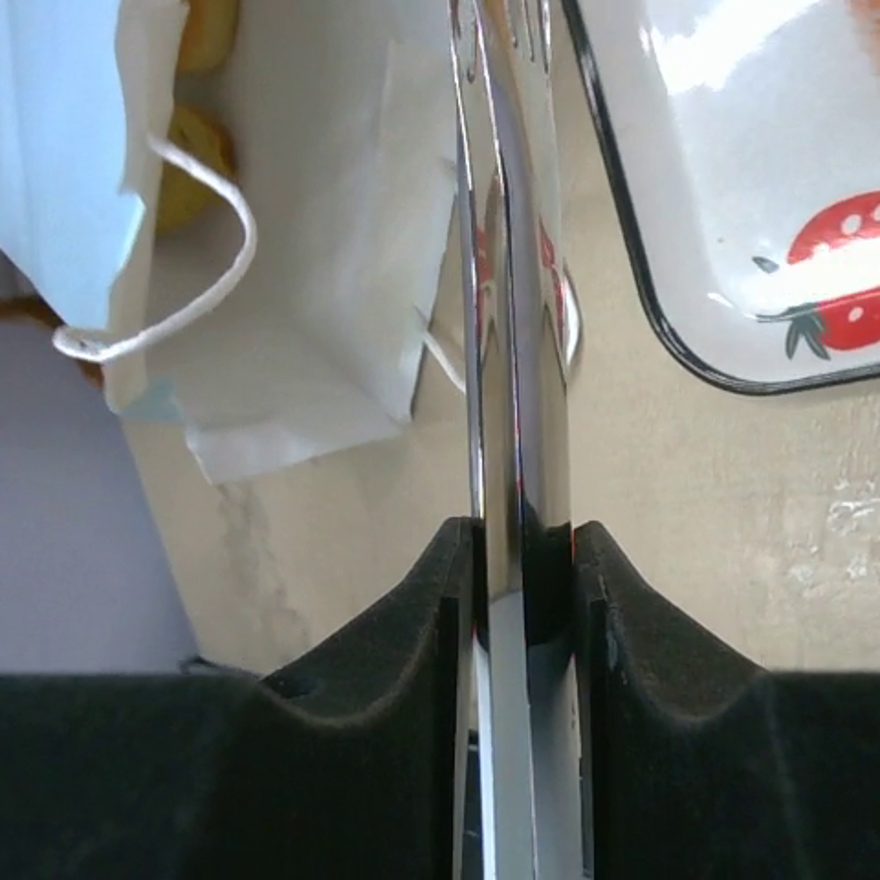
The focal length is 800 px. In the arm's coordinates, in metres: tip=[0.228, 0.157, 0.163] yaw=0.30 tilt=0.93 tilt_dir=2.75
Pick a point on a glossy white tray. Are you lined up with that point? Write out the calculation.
Glossy white tray: at (858, 246)
Spot straight below the gripper: (875, 382)
Gap right in the image ≈ -0.009 m
Gap up in the image ≈ 0.042 m
Image right, in the arm's axes = (cos(yaw), sin(yaw)) = (cos(0.30), sin(0.30)) = (0.955, 0.296)
Image up, in the arm's axes = (-sin(yaw), cos(yaw)) = (-0.296, 0.955)
Move = gap right · image right + gap up · image up = -0.009 · (0.955, 0.296) + 0.042 · (-0.296, 0.955) = (-0.021, 0.037) m
New position = tip + move = (0.228, 0.157) + (-0.021, 0.037) = (0.207, 0.194) m
Length of the move = √((-0.021)² + 0.037²) = 0.043 m
Lined up (within 0.02 m)? 0.043 ≥ 0.02, so no
